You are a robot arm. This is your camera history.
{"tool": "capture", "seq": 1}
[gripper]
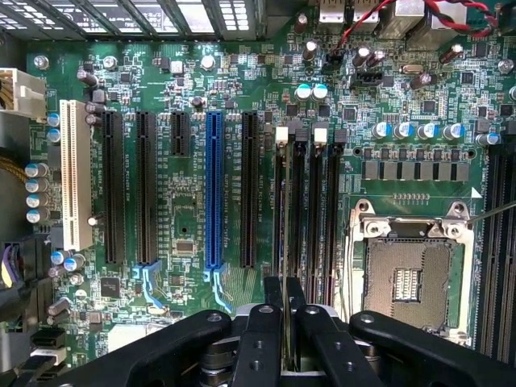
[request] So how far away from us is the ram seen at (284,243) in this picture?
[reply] Around 18.8 centimeters
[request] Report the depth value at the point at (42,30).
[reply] Around 17.6 centimeters
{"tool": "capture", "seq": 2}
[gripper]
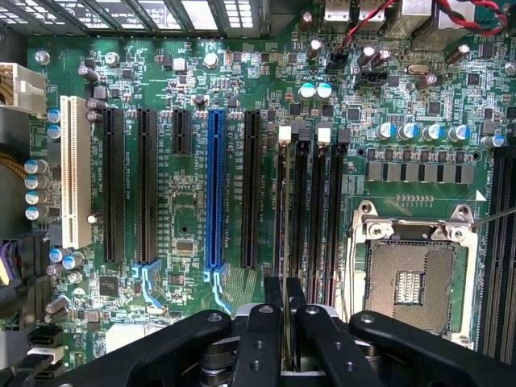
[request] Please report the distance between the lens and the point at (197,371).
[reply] Around 9.9 centimeters
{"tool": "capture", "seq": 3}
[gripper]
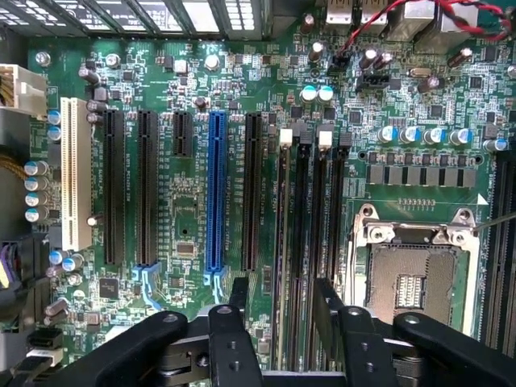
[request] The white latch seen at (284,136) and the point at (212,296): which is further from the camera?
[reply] The point at (212,296)
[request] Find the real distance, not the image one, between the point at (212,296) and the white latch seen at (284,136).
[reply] Around 10.5 centimeters
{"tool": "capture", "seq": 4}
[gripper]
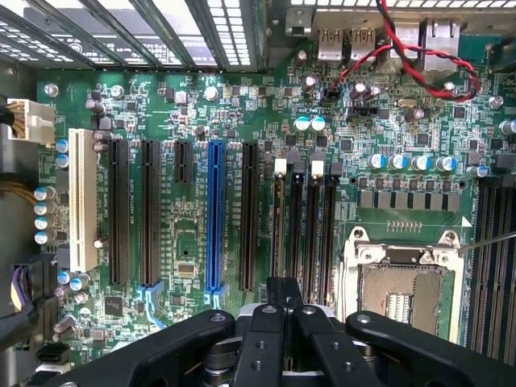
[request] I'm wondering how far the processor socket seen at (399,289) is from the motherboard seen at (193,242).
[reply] Around 13.3 centimeters
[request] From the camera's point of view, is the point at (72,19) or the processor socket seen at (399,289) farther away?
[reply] The processor socket seen at (399,289)
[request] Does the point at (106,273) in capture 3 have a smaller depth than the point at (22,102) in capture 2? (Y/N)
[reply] N
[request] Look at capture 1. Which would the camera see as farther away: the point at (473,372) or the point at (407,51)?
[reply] The point at (407,51)
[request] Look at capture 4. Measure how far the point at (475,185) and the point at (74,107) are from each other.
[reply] Around 25.3 centimeters
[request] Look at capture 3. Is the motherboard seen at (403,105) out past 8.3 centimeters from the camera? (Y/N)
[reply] Y
